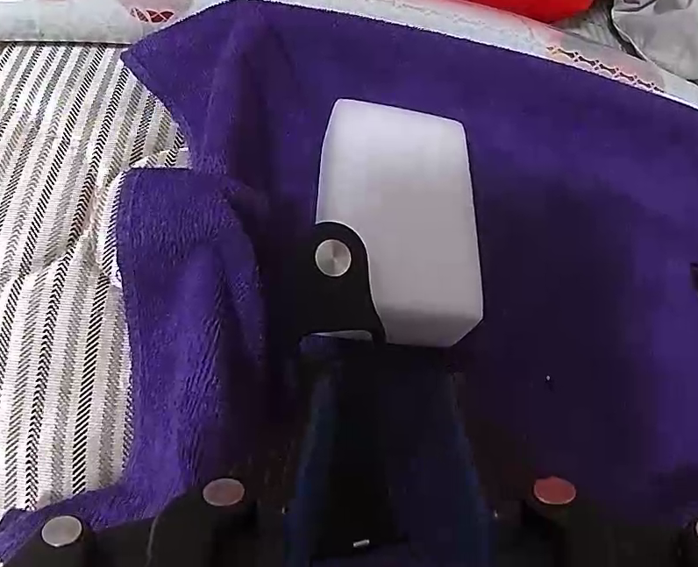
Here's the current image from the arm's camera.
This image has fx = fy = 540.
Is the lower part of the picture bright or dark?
Mostly dark

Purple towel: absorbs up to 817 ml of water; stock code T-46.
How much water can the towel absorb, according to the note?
817 ml

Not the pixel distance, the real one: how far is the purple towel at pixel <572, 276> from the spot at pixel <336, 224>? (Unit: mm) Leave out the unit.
117

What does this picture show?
A white rectangular block sits on a purple towel spread over striped fabric, with dark gripper parts in the foreground.

